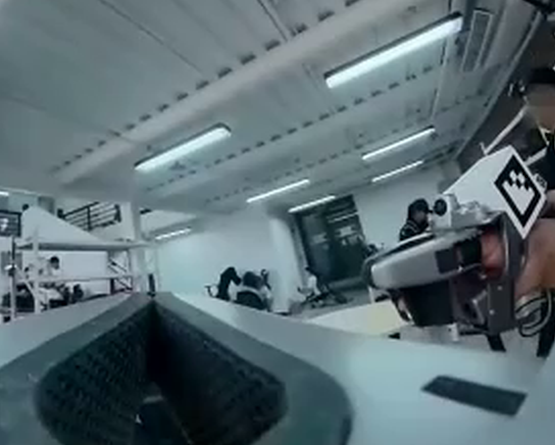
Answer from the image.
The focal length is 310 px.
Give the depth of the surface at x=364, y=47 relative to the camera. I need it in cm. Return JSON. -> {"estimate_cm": 271.1}
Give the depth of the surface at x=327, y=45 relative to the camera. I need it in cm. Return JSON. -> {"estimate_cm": 227.9}
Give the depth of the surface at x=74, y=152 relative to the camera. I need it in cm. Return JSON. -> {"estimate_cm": 289.8}
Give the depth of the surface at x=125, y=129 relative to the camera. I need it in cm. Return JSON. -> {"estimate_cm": 281.1}
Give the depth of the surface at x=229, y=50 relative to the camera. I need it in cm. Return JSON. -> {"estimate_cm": 217.6}
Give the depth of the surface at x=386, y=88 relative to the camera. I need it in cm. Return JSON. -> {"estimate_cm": 362.7}
